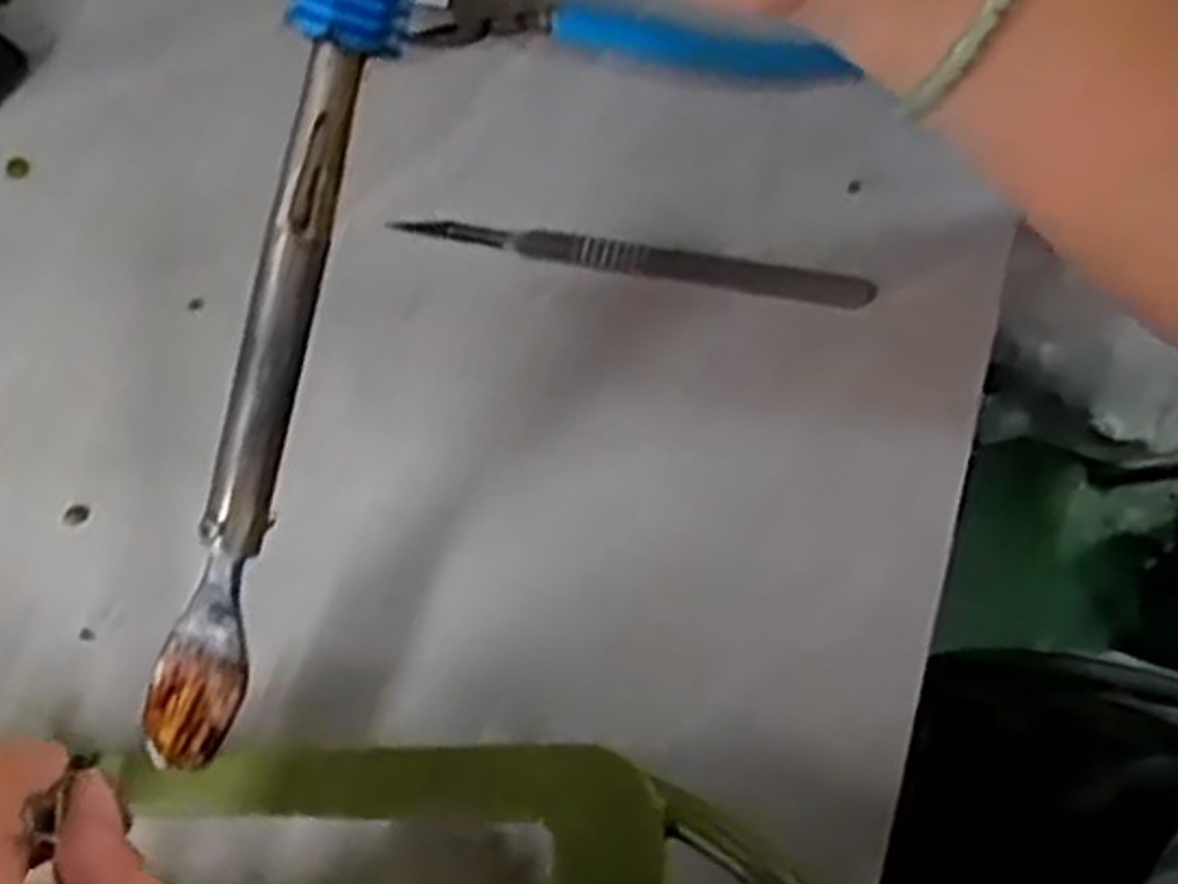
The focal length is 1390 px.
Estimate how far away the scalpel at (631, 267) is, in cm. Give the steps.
Endpoints: (393, 225), (876, 296)
Real span ≈ 14.8 cm
Apparent span = √((876 − 393)² + (296 − 225)²) = 488 px
Distance from the camera = focal length × real span / apparent span = 1390 × 14.8 / 488 = 42.2 cm
